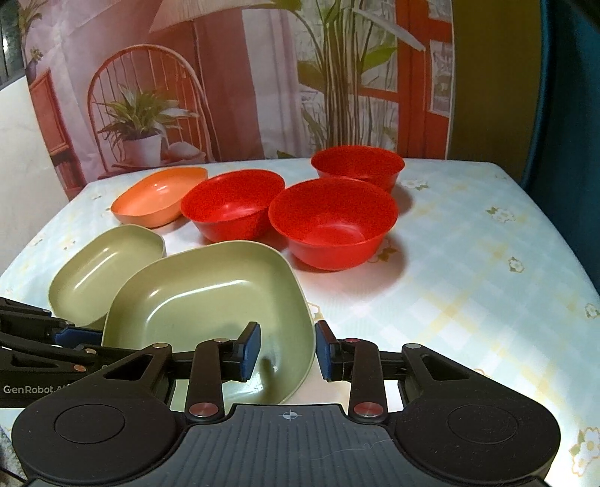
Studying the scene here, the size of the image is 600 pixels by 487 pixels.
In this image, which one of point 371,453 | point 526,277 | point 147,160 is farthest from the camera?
point 147,160

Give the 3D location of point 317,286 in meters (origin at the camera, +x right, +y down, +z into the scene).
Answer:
(0.027, 0.022, 0.250)

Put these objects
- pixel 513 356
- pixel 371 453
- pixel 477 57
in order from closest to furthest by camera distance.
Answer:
pixel 371 453, pixel 513 356, pixel 477 57

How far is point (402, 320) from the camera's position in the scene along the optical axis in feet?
0.688

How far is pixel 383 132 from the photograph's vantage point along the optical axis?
1.582 ft

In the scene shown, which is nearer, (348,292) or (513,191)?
(348,292)

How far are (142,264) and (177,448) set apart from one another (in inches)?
11.47

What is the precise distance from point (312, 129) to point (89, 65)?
2.119 feet

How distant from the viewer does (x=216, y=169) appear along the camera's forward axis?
1.631ft

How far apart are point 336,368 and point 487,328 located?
0.175 meters

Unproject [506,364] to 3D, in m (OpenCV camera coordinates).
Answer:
(0.171, 0.080, 0.157)

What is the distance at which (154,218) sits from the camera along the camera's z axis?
1.113ft

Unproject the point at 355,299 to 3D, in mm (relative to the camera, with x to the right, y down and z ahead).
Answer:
(58, 32, 232)

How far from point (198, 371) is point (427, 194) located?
0.374 metres

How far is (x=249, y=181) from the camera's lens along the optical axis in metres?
0.340

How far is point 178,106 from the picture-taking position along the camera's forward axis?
21.41 inches

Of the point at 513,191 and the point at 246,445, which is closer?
the point at 246,445

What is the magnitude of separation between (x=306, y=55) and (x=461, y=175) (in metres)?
0.356

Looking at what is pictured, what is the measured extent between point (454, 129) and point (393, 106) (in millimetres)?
132

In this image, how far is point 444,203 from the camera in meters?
0.328

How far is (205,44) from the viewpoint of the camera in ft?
1.418

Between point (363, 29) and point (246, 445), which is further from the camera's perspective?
point (363, 29)

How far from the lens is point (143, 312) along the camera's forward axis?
0.187m
